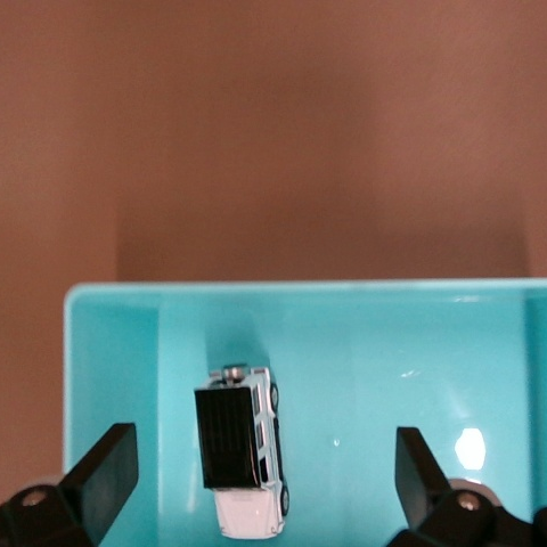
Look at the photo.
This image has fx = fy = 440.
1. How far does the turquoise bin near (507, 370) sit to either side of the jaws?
Should be 0.165 metres to the right.
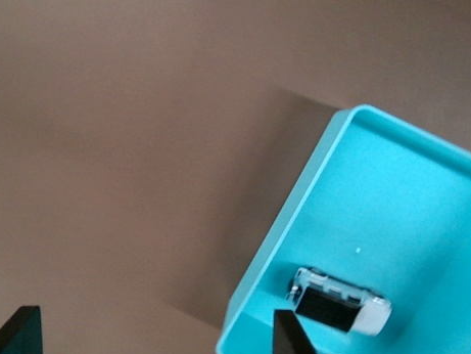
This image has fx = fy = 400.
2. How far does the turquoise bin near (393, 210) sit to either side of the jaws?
Should be 0.273 metres to the right.
